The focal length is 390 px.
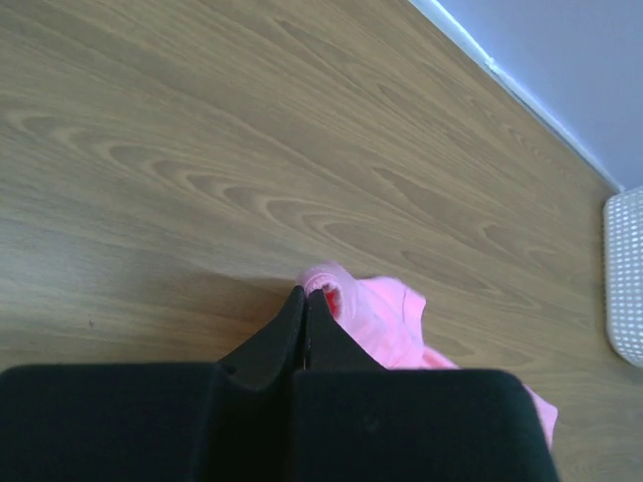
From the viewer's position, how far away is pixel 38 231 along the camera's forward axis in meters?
0.215

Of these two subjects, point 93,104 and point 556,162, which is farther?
point 556,162

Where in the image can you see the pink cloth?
(382, 316)

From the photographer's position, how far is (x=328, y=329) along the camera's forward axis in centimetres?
10.0

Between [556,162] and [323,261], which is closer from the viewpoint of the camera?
[323,261]

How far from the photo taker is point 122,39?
0.839 ft

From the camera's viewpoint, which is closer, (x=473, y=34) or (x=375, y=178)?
(x=375, y=178)

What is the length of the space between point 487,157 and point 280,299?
365mm

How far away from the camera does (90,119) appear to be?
0.239m

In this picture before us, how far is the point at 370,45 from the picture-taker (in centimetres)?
40.6

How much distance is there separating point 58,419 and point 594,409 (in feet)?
2.484

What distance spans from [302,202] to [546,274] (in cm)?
42.3

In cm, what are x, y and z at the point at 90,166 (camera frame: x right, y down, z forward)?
(-14.1, -4.9, 23.5)

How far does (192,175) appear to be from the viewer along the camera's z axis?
27.2 centimetres

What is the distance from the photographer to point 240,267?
0.933 feet

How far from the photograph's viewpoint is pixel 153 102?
26.3 centimetres

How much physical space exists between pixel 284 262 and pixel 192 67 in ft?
0.519

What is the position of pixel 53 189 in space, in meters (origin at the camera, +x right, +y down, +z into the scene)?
(-0.155, -0.033, 0.222)
